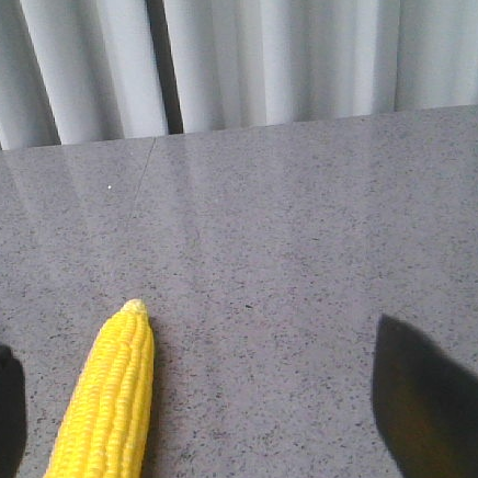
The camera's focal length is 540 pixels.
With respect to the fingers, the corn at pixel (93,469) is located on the left.
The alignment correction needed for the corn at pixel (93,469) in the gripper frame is 0.052 meters to the left and 0.134 meters down.
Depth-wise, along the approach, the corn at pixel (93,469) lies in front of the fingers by 0.113 meters.
